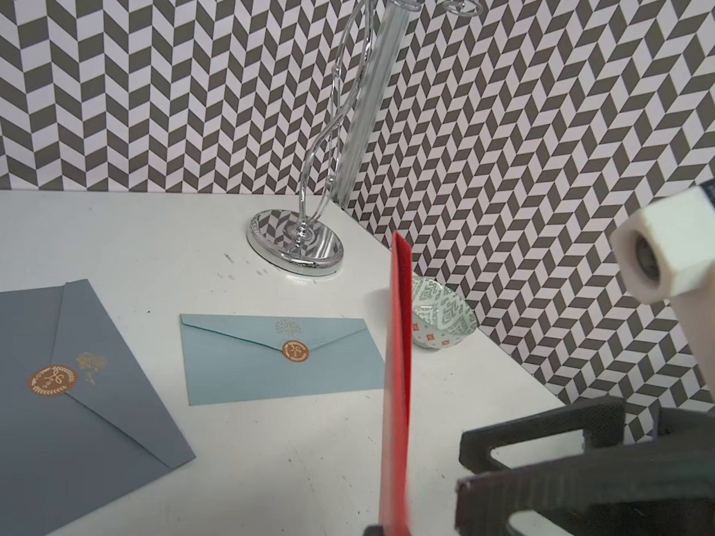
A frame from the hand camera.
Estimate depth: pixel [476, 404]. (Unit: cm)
The distance from the camera to pixel [476, 404] is 45.4cm.
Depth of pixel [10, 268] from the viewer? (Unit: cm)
Pixel [10, 268] has a depth from the camera of 37.2cm.
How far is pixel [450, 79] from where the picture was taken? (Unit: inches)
Pixel [450, 79] has a depth from the camera of 26.7in.
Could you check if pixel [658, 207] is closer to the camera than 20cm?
yes
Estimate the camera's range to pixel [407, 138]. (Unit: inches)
From the lens, pixel [407, 138] is about 29.3in away.
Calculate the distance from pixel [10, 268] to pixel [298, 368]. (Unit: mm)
Measured point to point, pixel [10, 268] and pixel [298, 368] are 288mm apart.
